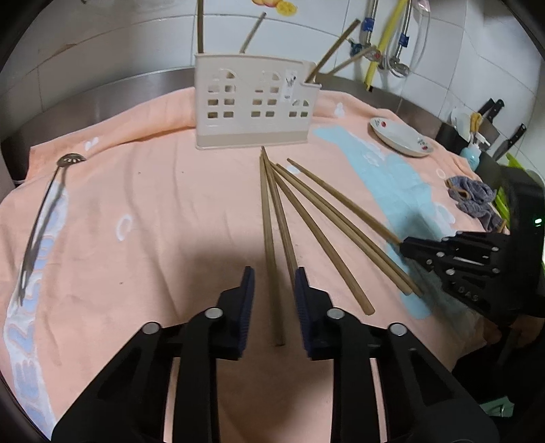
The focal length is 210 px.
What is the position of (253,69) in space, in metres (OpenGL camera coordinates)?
(-0.027, 0.196, -0.220)

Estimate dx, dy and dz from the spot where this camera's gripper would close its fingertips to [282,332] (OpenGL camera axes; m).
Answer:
(0.006, -0.044, -0.002)

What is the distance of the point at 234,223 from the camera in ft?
0.647

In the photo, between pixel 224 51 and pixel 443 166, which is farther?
pixel 443 166

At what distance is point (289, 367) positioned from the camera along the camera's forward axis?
116 mm

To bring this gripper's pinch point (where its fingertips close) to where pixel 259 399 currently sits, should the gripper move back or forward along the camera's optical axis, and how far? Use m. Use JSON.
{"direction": "back", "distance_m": 0.034}

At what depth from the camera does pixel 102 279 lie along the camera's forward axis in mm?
128

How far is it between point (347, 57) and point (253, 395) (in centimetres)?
62.6

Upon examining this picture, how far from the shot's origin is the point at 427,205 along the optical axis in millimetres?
281

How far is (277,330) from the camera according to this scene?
13.4cm

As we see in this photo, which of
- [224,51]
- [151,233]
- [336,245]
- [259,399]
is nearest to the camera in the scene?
[259,399]

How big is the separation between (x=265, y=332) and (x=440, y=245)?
18.2 centimetres

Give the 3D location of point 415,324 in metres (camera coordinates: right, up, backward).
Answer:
(0.129, -0.095, -0.143)

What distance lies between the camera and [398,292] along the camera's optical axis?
16.6 cm

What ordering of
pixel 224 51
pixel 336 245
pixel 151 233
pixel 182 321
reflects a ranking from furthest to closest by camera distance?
pixel 224 51, pixel 336 245, pixel 151 233, pixel 182 321

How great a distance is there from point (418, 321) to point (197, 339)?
18.9 cm

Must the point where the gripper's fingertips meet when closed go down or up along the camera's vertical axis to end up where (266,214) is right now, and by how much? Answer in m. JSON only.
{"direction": "up", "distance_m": 0.041}

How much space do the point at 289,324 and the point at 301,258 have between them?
62 millimetres

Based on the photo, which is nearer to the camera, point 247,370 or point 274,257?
point 247,370

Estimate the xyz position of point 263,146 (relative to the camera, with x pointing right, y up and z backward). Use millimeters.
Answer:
(-17, 115, -314)

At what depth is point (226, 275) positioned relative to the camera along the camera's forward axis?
158 millimetres

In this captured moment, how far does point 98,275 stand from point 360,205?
29.5 cm

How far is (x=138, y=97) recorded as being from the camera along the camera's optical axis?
10.30 inches

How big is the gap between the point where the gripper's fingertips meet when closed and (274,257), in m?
0.047

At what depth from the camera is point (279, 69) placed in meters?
0.230

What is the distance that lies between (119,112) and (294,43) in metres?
0.373
